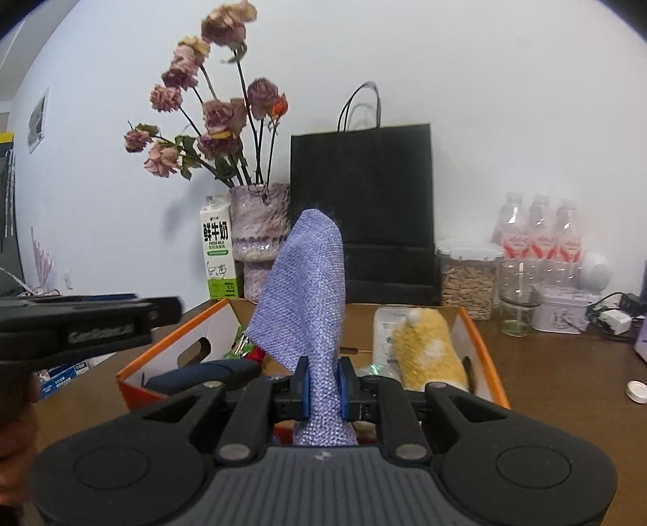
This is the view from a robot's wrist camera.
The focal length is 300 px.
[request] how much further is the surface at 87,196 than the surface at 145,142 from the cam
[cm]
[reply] Approx. 39.0 cm
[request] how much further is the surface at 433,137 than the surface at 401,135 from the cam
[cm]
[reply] Approx. 7.8 cm
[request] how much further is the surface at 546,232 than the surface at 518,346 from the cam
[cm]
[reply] Approx. 6.9 cm
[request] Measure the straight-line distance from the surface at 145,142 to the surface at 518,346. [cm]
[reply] Approx. 80.9 cm
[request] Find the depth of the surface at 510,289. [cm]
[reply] Approx. 43.1 cm
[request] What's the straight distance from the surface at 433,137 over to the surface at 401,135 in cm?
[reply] Approx. 12.8 cm
